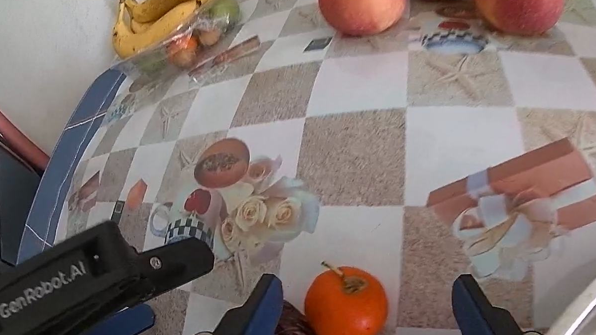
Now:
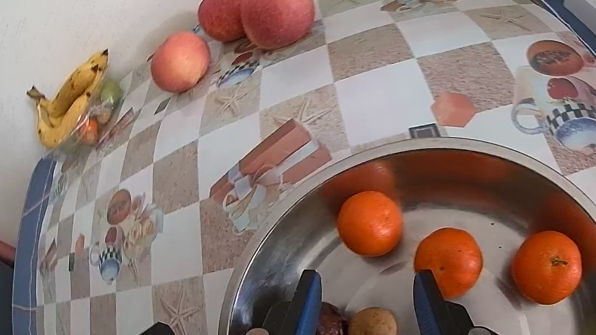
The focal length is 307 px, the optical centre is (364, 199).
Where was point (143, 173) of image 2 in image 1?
[282, 127]
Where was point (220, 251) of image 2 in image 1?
[438, 297]
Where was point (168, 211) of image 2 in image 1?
[331, 201]
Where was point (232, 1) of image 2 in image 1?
out of view
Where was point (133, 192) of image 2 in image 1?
[257, 149]
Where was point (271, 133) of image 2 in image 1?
[540, 147]
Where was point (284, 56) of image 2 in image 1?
[524, 47]
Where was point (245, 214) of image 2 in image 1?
[493, 252]
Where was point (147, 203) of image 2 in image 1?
[285, 175]
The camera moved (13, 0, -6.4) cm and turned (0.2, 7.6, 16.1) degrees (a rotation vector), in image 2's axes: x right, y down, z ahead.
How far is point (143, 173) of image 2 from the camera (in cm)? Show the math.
In image 1: (282, 127)
Lens distortion: too large to triangulate
Depth ≈ 24.6 cm
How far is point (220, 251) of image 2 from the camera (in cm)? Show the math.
In image 1: (438, 297)
Lens distortion: too large to triangulate
Depth ≈ 19.9 cm
